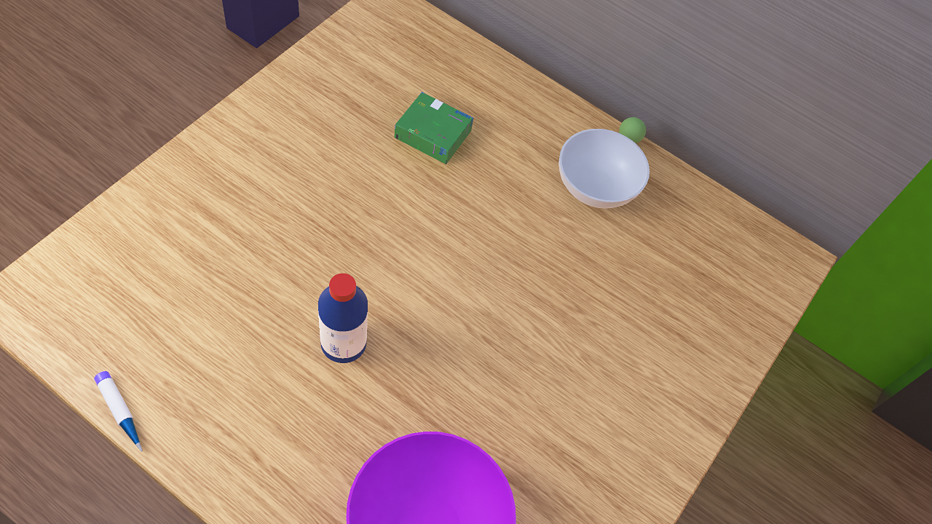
The camera is separated from the ball at (633, 129) by 130.7 cm.
Relative to the camera, the bowl at (603, 168) sits at a depth of 130.2 cm.
The camera's distance to the marker at (117, 405) comes out to 102.2 cm.
The bottle at (343, 319) has a depth from the camera of 100.8 cm.
